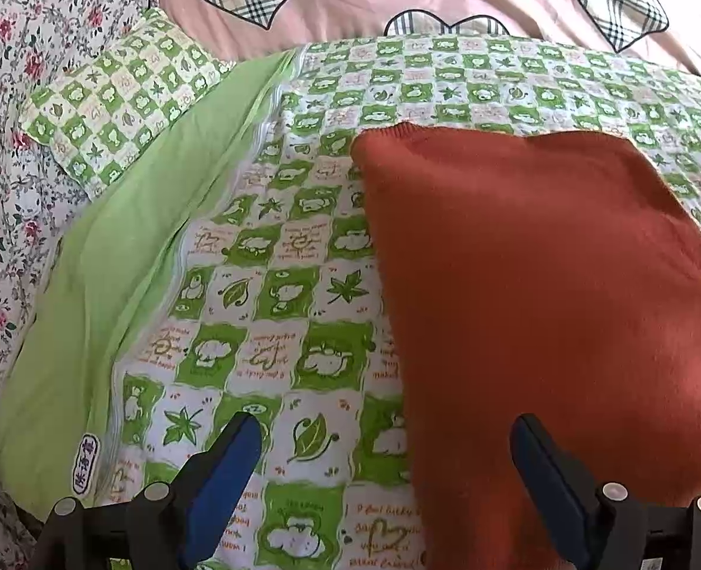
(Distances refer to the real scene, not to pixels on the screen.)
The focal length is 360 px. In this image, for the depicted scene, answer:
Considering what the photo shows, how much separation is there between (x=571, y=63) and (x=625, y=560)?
601 mm

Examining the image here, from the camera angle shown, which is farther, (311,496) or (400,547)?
(311,496)

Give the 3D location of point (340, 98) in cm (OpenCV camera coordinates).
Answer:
(-1.8, -23.7, 41.9)

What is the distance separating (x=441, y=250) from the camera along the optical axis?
0.598ft

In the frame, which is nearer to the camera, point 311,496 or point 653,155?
point 311,496

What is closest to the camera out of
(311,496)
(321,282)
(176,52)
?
(311,496)

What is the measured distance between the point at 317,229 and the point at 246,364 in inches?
4.74

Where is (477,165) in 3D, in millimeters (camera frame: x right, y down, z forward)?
(92, -90, 247)

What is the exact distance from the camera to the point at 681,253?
0.511 ft

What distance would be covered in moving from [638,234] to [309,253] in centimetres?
22.6

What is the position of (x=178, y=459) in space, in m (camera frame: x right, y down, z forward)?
(-0.099, 0.095, 0.171)

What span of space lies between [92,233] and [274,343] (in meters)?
0.31

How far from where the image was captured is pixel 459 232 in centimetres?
18.7

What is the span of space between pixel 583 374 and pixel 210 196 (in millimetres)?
352

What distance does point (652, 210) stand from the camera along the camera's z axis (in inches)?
7.10

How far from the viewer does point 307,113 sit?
0.41m

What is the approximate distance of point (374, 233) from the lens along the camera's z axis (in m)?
0.21

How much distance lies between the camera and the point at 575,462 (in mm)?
73

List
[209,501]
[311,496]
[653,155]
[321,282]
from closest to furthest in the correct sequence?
[209,501]
[311,496]
[321,282]
[653,155]

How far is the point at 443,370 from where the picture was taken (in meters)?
0.14

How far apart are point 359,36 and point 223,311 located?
53.2 cm

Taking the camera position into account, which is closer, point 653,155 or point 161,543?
point 161,543

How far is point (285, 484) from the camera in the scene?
0.16 metres
